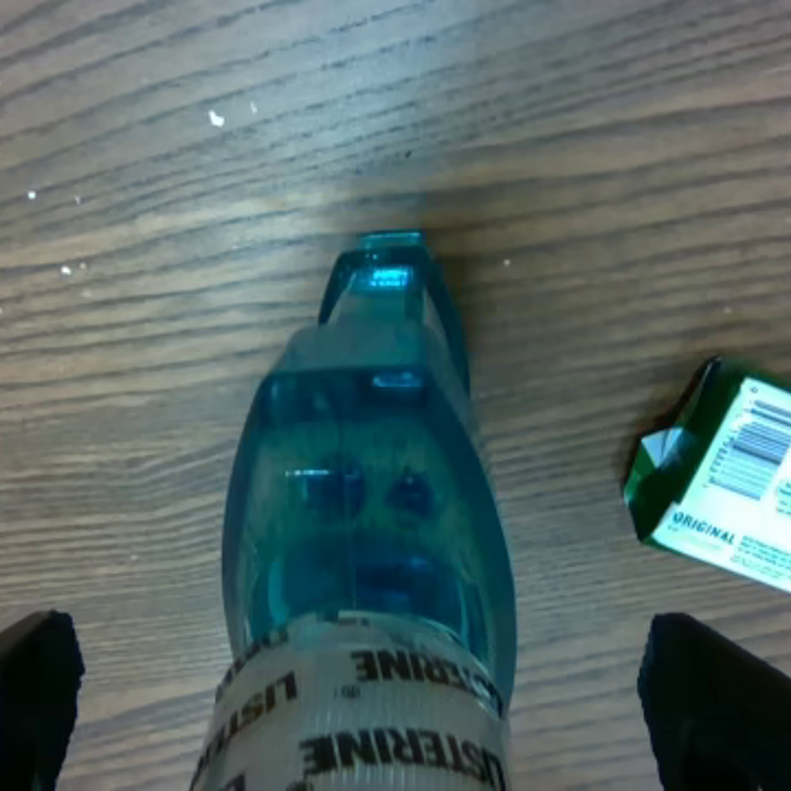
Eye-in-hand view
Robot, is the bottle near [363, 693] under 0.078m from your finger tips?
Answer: Yes.
